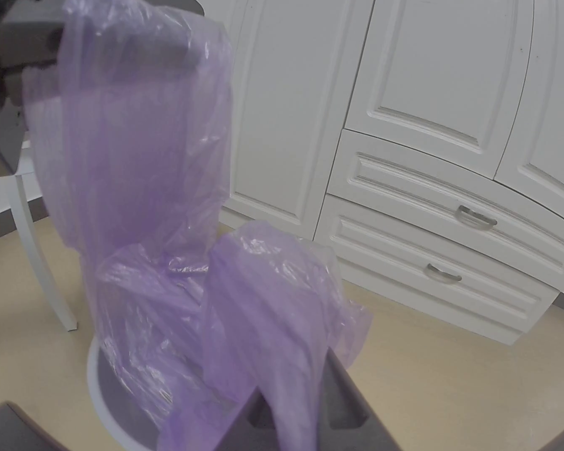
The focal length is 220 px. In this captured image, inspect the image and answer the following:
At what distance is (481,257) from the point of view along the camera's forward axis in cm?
43.0

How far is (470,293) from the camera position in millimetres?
471

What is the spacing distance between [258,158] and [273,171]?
0.215 ft

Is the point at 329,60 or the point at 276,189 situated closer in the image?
the point at 329,60

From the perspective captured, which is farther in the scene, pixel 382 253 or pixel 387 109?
pixel 382 253

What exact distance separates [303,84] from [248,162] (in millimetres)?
299

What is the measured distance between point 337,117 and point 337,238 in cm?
34.4

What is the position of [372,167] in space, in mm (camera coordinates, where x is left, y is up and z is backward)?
(-229, 150, -514)

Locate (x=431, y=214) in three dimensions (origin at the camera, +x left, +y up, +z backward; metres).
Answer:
(-0.374, 0.031, -0.470)

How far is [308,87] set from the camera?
526mm

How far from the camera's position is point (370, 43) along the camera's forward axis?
40.9 centimetres

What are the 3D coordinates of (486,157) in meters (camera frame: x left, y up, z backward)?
(-0.469, 0.165, -0.364)

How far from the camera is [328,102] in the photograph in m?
0.518

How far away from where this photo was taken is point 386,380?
0.377 m

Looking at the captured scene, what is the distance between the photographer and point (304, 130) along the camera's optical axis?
0.576 metres

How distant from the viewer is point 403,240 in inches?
21.15

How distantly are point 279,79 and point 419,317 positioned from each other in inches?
32.34

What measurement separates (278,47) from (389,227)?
602mm

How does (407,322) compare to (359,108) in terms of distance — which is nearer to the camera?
(359,108)

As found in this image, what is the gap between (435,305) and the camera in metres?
0.544

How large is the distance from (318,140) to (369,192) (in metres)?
0.196
